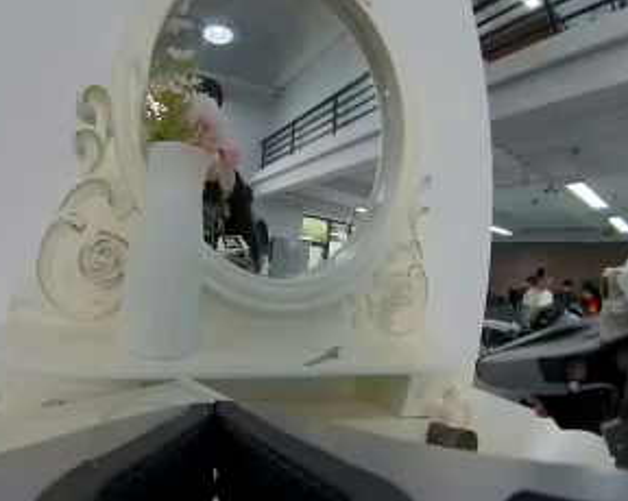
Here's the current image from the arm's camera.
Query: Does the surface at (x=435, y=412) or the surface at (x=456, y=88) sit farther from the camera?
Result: surface at (x=456, y=88)
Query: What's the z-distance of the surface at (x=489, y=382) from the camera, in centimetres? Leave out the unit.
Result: 24.8
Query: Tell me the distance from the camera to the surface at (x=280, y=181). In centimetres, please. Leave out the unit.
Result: 53.1
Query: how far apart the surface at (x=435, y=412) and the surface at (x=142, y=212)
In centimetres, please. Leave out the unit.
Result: 50.9
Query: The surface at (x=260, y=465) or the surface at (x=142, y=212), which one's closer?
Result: surface at (x=260, y=465)
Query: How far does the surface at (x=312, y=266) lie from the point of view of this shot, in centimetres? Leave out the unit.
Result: 55.1
